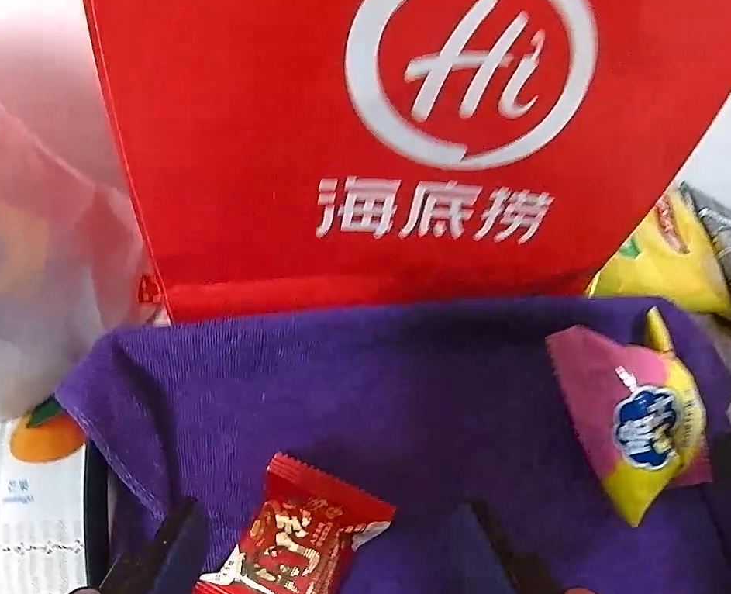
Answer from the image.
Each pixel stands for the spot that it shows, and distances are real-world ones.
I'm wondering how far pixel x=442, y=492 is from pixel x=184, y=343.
5.2 in
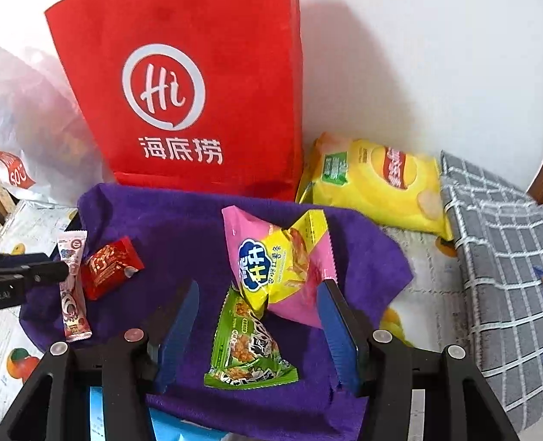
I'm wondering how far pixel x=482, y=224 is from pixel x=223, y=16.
12.0 in
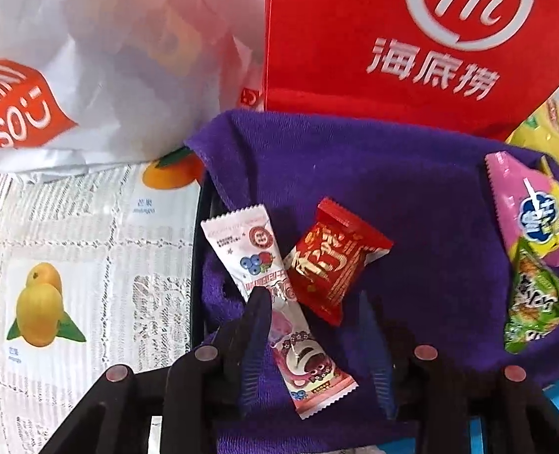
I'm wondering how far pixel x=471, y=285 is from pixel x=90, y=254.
11.1 in
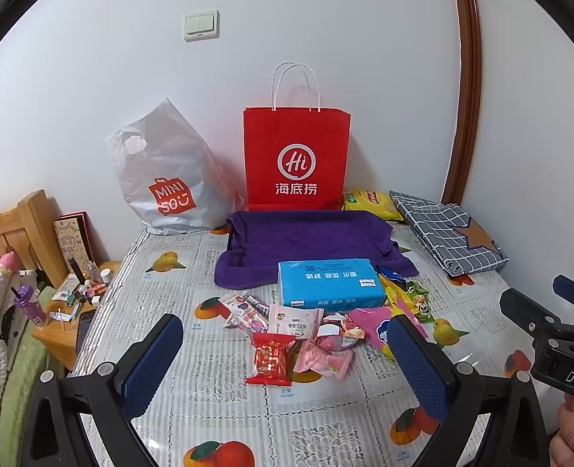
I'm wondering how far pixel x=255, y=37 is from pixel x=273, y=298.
23.9 in
